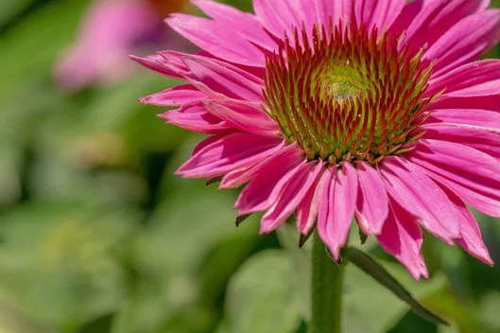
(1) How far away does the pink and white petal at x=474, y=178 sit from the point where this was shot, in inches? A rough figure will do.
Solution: Somewhere near 9 in.
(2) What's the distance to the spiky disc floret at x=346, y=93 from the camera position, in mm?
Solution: Approximately 255 mm.
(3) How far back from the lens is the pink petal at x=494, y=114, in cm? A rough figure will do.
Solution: Approximately 24 cm.
